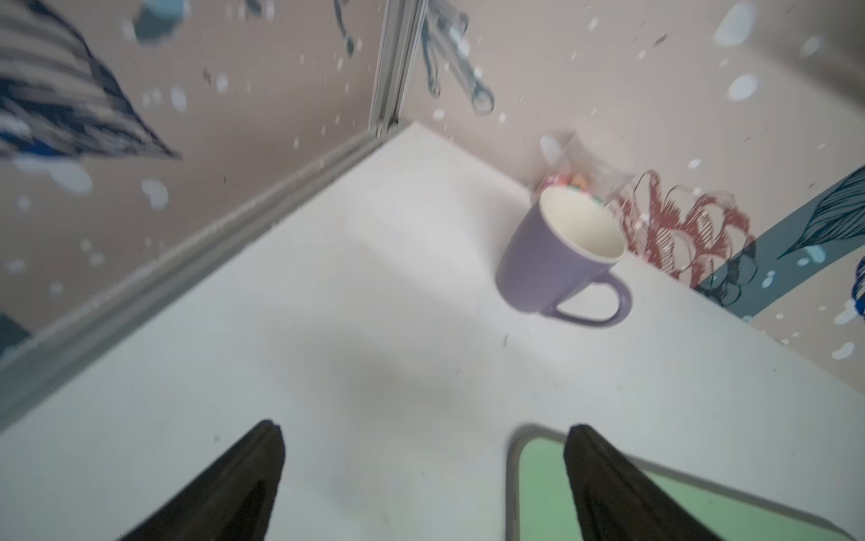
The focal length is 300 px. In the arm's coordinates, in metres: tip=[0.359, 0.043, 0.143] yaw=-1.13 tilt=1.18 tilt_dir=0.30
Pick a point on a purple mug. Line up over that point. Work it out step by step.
Purple mug: at (566, 245)
Spot straight below the gripper: (363, 486)
Offset right in the picture ≈ 0.121 m
Offset up in the picture ≈ 0.137 m
Picture right, in the arm's axes = (cos(yaw), sin(yaw)) = (cos(-1.13), sin(-1.13)) = (0.427, -0.904)
Picture up, in the arm's axes = (-sin(yaw), cos(yaw)) = (0.904, 0.427)
Move = offset right · picture right + offset up · picture up = 0.121 · (0.427, -0.904) + 0.137 · (0.904, 0.427) = (0.176, -0.051) m
New position = tip + move = (0.359, 0.043) + (0.176, -0.051) = (0.535, -0.008) m
Length of the move = √(0.176² + (-0.051)²) = 0.183 m
Lined up already (within 0.02 m)? 0.183 ≥ 0.02, so no
